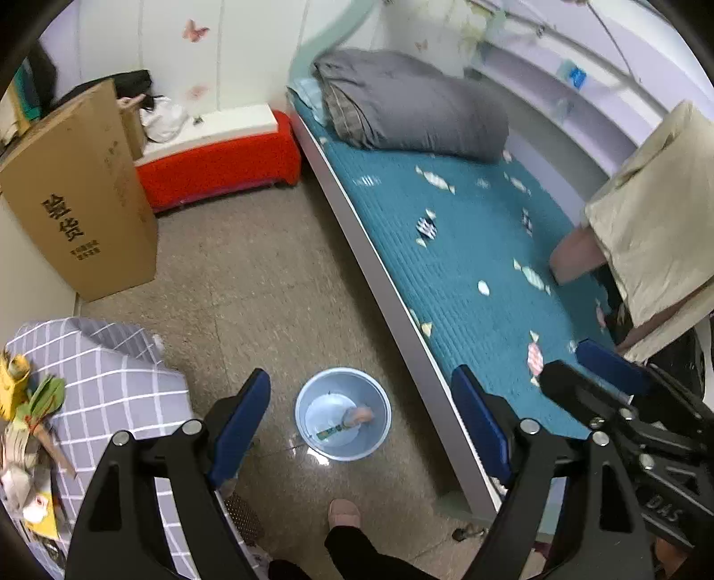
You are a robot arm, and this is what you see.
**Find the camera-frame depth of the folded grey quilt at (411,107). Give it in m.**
0.83 m

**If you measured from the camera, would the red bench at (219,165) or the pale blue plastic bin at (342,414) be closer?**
the pale blue plastic bin

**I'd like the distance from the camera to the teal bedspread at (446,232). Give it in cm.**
80 cm

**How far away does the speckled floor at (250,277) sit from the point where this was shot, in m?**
1.06 m

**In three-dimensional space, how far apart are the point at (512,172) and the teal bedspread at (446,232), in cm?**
80 cm

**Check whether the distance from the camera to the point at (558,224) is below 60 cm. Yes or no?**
no

